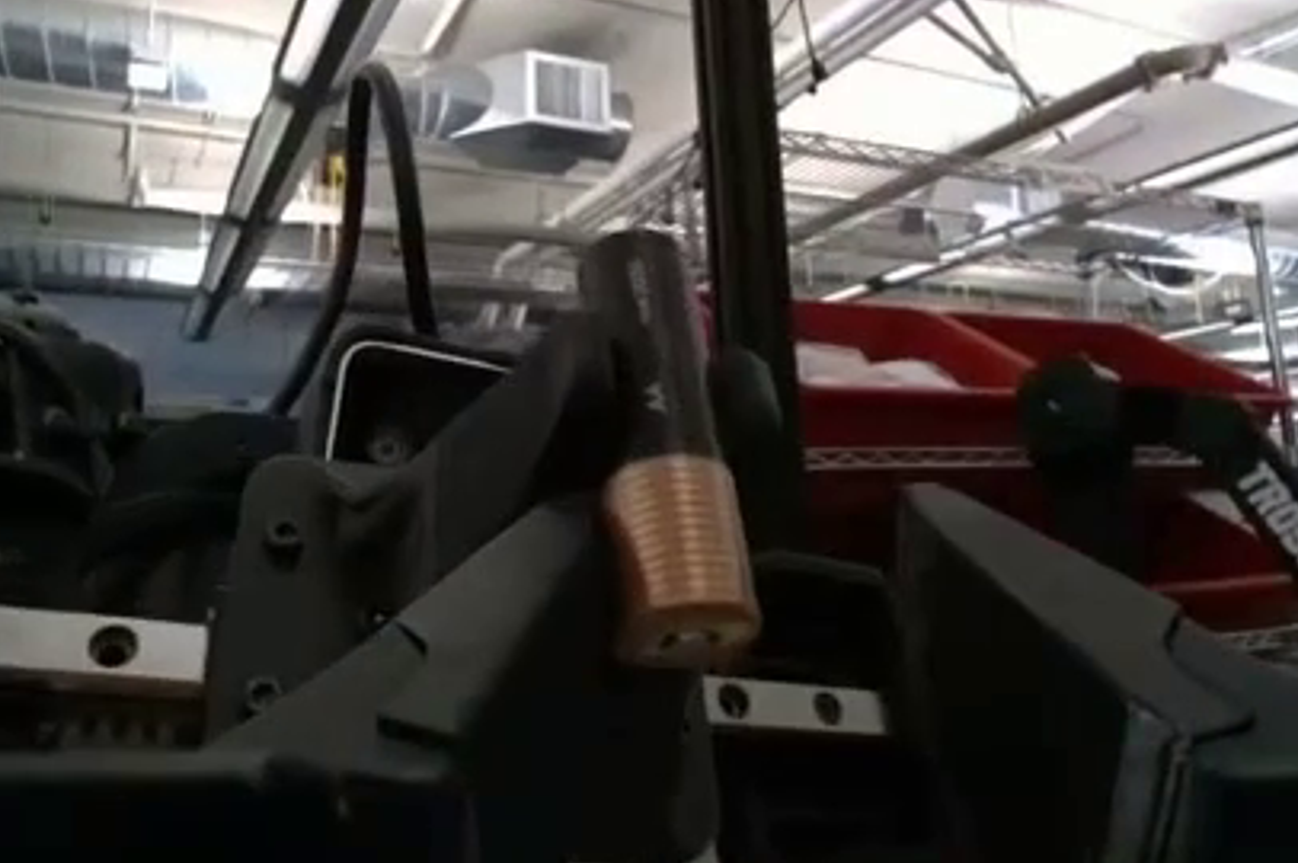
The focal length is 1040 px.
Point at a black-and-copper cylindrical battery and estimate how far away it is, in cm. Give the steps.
Position in the image: (672, 503)
Opposite edges: (646, 230), (692, 665)
Span in the image = √((692 − 646)² + (665 − 230)²) = 437 px
Real span ≈ 4.7 cm
Distance = focal length × real span ÷ span in the image = 1040 × 4.7 ÷ 437 = 11.2 cm
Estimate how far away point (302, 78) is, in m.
2.821
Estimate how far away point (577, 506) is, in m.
0.099
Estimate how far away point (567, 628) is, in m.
0.085
